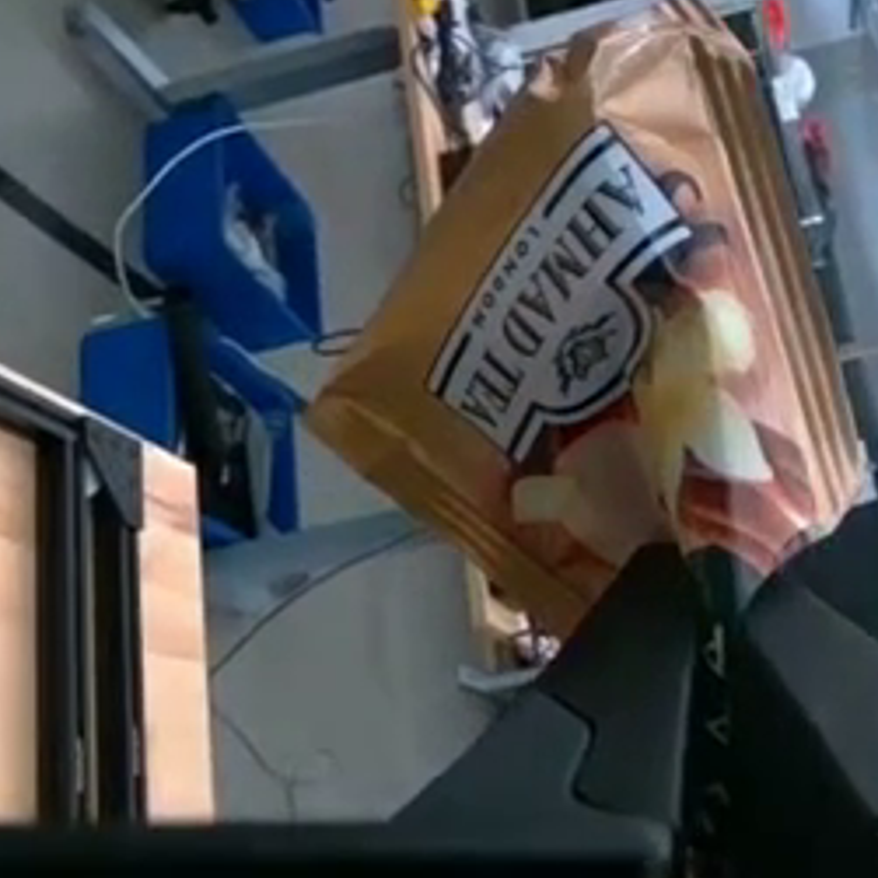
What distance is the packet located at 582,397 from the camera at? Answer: about 10.7 cm
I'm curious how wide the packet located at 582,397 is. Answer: about 4.8 cm
